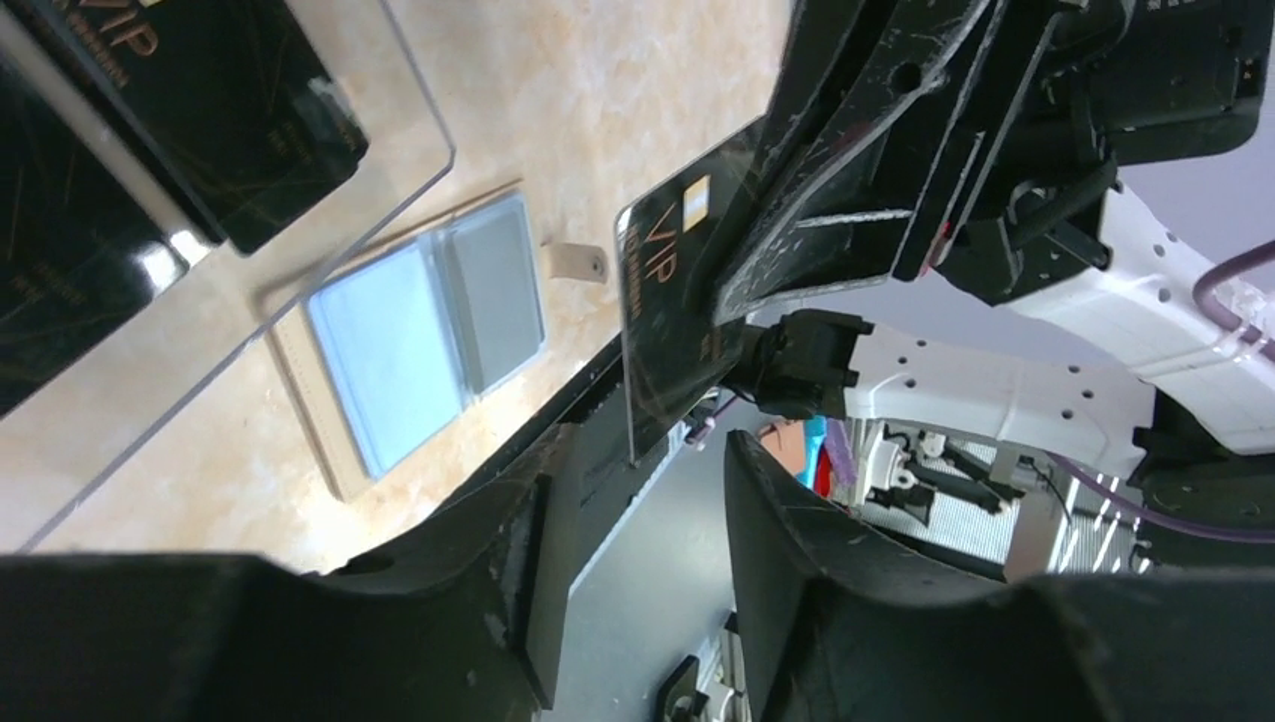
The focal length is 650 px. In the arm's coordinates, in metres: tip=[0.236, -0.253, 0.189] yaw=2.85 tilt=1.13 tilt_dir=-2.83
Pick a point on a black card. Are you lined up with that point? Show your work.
Black card: pixel (90, 263)
Where the gripper would land if lowered vertically: (220, 332)
Gap right in the picture: about -0.035 m
Gap up in the picture: about 0.031 m
Picture right, in the arm's axes = (cos(yaw), sin(yaw)) = (cos(2.85), sin(2.85)) = (-0.958, 0.287)
Picture up, in the arm's axes = (-sin(yaw), cos(yaw)) = (-0.287, -0.958)
Move = gap right * picture right + gap up * picture up = -0.035 * (-0.958, 0.287) + 0.031 * (-0.287, -0.958) = (0.025, -0.040) m
Target = tip + move = (0.236, -0.253) + (0.025, -0.040) = (0.261, -0.293) m
Length of the move = sqrt(0.025^2 + (-0.040)^2) = 0.047 m
Lined up (within 0.02 m)? 0.047 >= 0.02, so no
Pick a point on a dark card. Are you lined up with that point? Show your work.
Dark card: pixel (197, 71)
Where the gripper would land if lowered vertically: (220, 332)
Gap right in the picture: about -0.005 m
Gap up in the picture: about 0.085 m
Picture right, in the arm's axes = (cos(yaw), sin(yaw)) = (cos(2.85), sin(2.85)) = (-0.958, 0.287)
Picture up, in the arm's axes = (-sin(yaw), cos(yaw)) = (-0.287, -0.958)
Move = gap right * picture right + gap up * picture up = -0.005 * (-0.958, 0.287) + 0.085 * (-0.287, -0.958) = (-0.020, -0.083) m
Target = tip + move = (0.236, -0.253) + (-0.020, -0.083) = (0.216, -0.336) m
Length of the move = sqrt((-0.020)^2 + (-0.083)^2) = 0.085 m
Lined up (within 0.02 m)? 0.085 >= 0.02, so no
